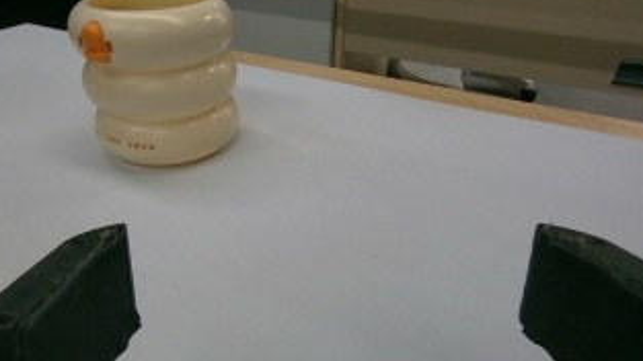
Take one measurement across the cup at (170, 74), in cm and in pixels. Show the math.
True size ≈ 9.6 cm
Opposite edges: (83, 80), (235, 71)
Size in pixels = √((235 - 83)² + (80 - 71)²) = 152 px
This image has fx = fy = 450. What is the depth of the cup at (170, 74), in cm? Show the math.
Distance = focal length × true size / size in pixels = 450 × 9.6 / 152 = 28.4 cm
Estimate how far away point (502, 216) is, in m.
0.26
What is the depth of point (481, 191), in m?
0.28
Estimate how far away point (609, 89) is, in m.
1.21
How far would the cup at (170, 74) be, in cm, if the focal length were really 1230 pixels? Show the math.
Distance = focal length × true size / size in pixels = 1230 × 9.6 / 152 = 77.7 cm
